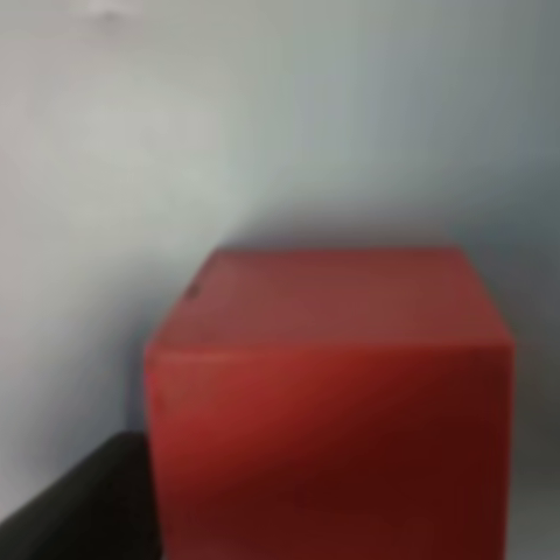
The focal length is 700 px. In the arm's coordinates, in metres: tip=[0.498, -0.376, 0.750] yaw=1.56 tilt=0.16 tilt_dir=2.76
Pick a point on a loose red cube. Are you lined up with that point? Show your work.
Loose red cube: pixel (328, 398)
Spot straight below the gripper: (392, 464)
Error right in the image ≈ -0.011 m
Error up in the image ≈ 0.025 m
Image right, in the arm's axes = (cos(yaw), sin(yaw)) = (cos(1.56), sin(1.56)) = (0.011, 1.000)
Image up, in the arm's axes = (-sin(yaw), cos(yaw)) = (-1.000, 0.011)
Move = error right * image right + error up * image up = -0.011 * (0.011, 1.000) + 0.025 * (-1.000, 0.011) = (-0.025, -0.011) m
Goal = tip + move = (0.498, -0.376) + (-0.025, -0.011) = (0.473, -0.387) m
Length of the move = sqrt((-0.025)^2 + (-0.011)^2) = 0.027 m
Lined up (within 0.02 m)? 0.027 >= 0.02, so no
